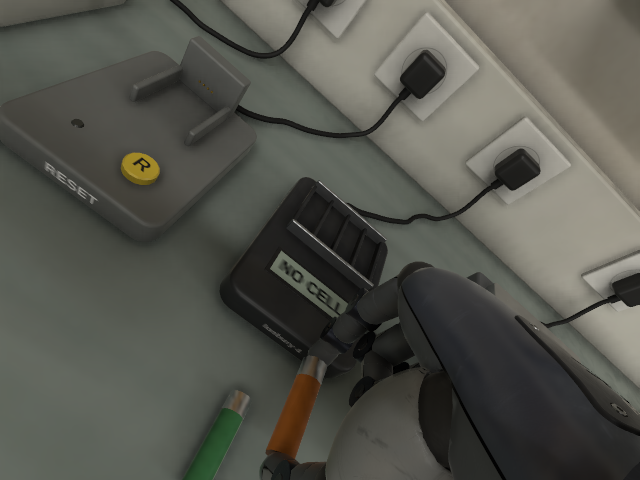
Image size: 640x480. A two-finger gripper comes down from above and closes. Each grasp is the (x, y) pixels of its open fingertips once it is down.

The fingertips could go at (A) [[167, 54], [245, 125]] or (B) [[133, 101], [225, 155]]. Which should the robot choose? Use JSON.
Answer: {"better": "A", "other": "finger_hits_object"}

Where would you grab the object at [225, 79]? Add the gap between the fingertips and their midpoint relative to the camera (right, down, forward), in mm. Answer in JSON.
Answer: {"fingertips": [[147, 65], [245, 117]], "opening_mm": 80, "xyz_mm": [-96, -117, 294]}

